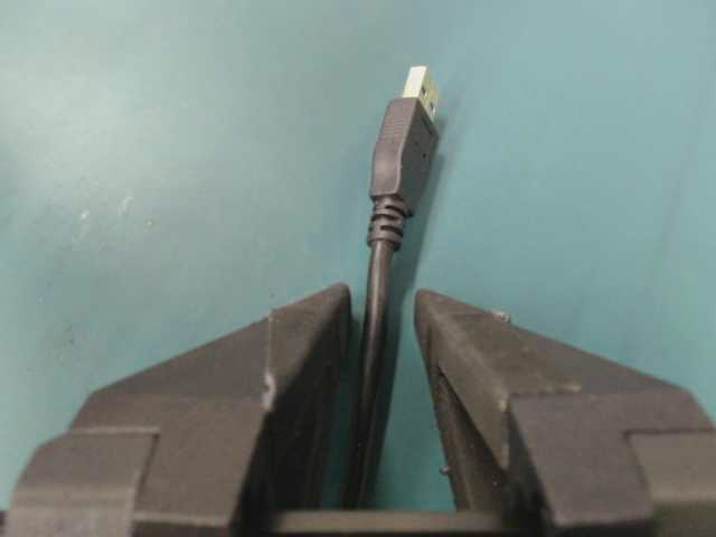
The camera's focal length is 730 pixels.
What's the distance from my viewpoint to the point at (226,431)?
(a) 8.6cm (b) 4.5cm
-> (a) 8.6cm
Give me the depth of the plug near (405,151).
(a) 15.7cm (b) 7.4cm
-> (a) 15.7cm
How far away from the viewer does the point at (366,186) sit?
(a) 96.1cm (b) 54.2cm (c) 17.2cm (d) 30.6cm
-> (c) 17.2cm
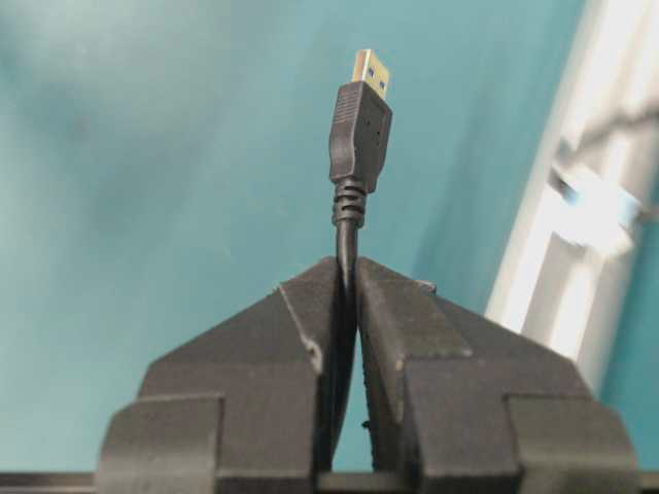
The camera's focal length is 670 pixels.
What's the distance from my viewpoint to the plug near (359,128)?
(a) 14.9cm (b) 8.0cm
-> (a) 14.9cm
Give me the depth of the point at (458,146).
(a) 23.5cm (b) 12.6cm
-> (a) 23.5cm
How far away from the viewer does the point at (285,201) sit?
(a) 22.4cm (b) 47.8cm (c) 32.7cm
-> (a) 22.4cm
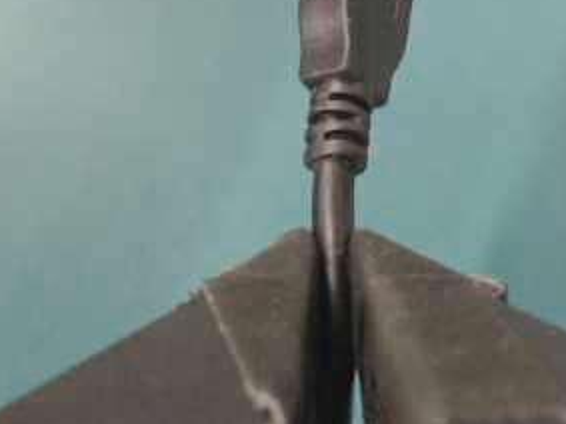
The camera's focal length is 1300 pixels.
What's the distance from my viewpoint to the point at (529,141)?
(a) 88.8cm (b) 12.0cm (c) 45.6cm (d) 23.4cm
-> (d) 23.4cm
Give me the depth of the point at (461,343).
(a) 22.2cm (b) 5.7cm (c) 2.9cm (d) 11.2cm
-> (d) 11.2cm
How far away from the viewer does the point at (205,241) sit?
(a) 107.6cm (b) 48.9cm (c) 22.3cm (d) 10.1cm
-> (c) 22.3cm
